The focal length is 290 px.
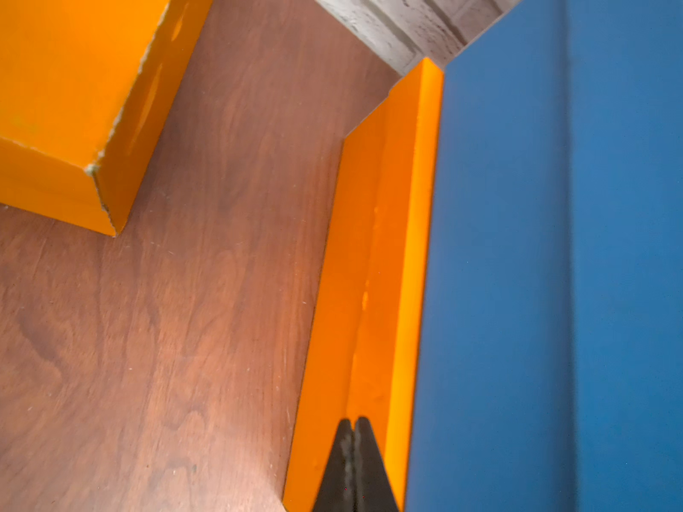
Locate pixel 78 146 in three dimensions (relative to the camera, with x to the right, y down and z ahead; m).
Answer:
(-0.089, -0.035, 0.103)

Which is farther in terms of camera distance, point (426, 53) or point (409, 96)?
point (426, 53)

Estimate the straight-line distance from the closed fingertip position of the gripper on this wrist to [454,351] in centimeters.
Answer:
7.5

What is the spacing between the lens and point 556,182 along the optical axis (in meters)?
0.125

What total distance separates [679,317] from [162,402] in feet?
0.872

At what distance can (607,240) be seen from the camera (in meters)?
0.100

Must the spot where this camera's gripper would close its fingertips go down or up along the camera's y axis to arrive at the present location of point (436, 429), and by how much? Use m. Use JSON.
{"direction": "down", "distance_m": 0.030}

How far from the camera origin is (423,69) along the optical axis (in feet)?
0.708

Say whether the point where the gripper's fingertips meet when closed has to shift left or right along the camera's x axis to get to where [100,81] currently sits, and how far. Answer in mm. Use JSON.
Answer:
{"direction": "left", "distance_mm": 91}

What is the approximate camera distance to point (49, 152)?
0.099 m

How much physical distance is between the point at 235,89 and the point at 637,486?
0.325m

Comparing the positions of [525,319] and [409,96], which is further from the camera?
[409,96]

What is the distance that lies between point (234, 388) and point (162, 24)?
0.694 ft

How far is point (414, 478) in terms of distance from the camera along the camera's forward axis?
14.4 cm

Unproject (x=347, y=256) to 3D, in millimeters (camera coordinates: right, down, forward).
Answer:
(5, 1, 241)

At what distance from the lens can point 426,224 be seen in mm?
187

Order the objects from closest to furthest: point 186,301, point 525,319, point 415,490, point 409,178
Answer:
1. point 525,319
2. point 415,490
3. point 409,178
4. point 186,301

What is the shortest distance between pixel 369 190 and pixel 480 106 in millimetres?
94

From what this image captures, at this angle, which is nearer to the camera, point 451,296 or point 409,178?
point 451,296

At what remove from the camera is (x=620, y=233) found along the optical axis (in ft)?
0.321

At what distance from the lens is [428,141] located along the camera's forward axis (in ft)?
0.665

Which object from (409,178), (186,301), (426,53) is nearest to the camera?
(409,178)

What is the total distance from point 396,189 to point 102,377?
22.4cm

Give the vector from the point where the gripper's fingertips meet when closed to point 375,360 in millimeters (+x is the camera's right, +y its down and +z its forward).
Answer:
(16, 7, 81)

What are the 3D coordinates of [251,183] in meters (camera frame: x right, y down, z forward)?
(-0.077, -0.059, 0.256)

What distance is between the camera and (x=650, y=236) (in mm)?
91

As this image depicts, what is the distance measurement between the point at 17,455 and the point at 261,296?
15.5cm
